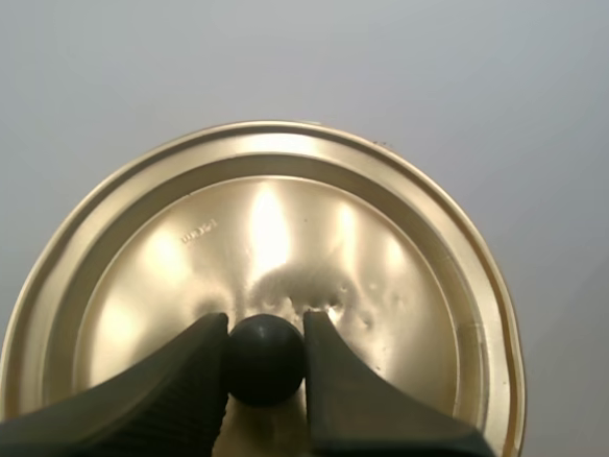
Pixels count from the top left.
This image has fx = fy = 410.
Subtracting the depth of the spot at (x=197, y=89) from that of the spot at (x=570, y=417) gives 0.086 m.
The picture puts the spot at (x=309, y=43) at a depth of 0.370 m.
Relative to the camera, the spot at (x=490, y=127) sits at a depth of 0.376 m.
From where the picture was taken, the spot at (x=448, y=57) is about 0.371 m away.
